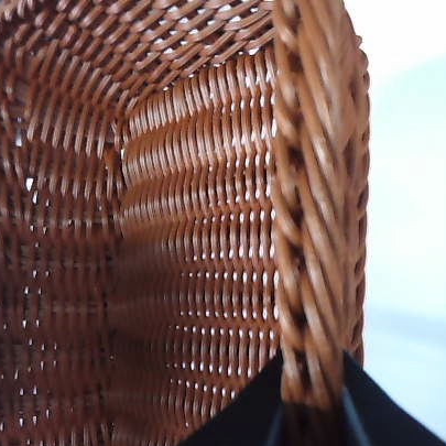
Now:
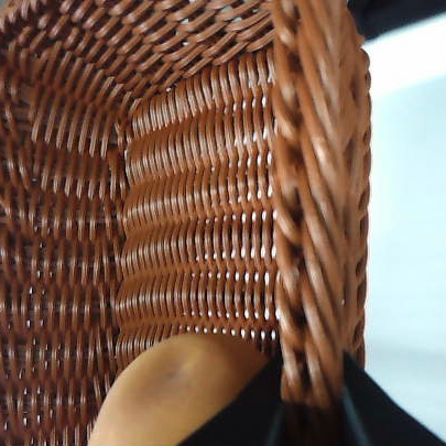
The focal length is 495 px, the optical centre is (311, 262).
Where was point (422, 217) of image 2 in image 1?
out of view
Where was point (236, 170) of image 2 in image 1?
moved
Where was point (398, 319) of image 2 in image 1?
out of view
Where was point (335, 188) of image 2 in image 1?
moved
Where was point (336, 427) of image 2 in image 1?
on the gripper
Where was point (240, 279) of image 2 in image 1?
moved
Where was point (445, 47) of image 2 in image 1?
out of view
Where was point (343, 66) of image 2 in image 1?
moved
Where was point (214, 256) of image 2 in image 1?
moved
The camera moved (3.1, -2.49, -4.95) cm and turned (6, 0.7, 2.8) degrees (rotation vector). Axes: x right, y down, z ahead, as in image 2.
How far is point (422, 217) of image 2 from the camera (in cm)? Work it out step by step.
In image 1: out of view, so can't triangulate
Estimated depth ≈ 33.3 cm
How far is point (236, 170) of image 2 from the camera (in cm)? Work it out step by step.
In image 1: it moved, so can't triangulate
Estimated depth ≈ 19.5 cm
